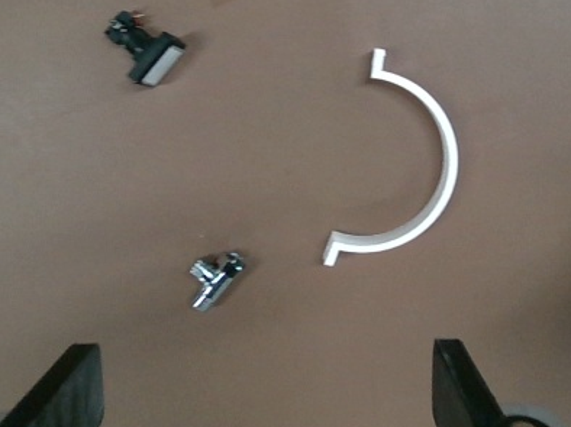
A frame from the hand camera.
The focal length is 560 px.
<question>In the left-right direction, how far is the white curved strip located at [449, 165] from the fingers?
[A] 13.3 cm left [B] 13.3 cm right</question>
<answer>[B]</answer>
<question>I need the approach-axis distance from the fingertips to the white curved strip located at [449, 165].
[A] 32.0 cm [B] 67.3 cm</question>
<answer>[A]</answer>
